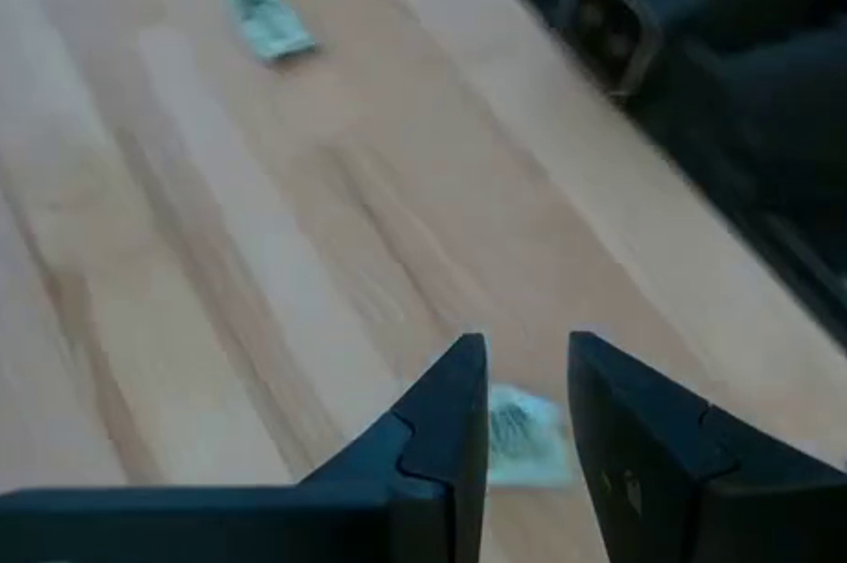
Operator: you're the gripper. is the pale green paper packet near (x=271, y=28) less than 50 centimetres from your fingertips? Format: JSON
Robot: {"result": true}
